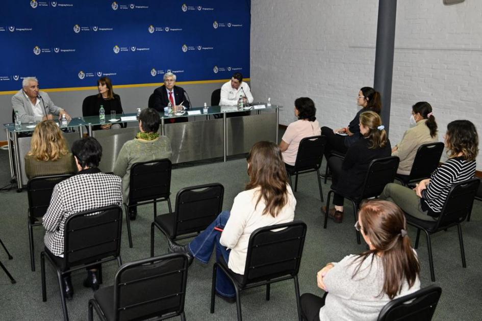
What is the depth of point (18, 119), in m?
5.406
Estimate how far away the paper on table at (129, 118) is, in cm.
599.2
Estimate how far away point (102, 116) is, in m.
6.010
